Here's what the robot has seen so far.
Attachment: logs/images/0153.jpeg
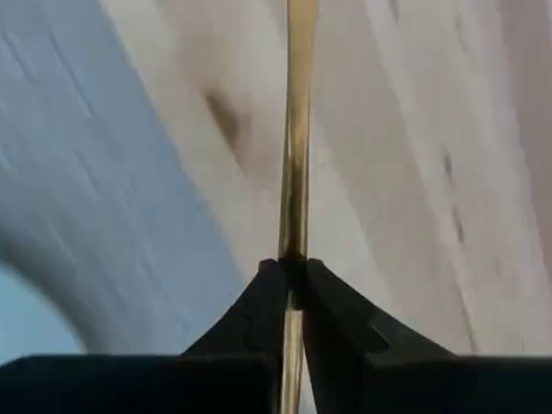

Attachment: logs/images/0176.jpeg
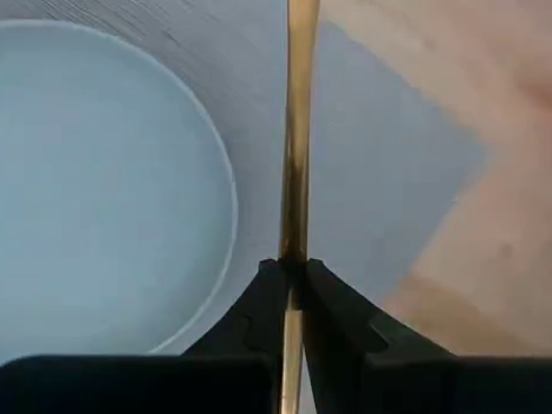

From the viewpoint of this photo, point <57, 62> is 196 millimeters away.
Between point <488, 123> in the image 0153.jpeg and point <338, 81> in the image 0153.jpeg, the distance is 90 millimeters.
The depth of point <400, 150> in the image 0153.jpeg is 209 millimeters.
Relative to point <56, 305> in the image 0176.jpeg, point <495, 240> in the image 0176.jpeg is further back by 57 millimeters.
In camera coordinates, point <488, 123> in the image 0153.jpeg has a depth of 215 millimeters.
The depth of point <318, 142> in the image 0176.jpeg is 245 millimeters.
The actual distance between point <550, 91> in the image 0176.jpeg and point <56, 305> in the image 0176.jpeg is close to 351 millimeters.
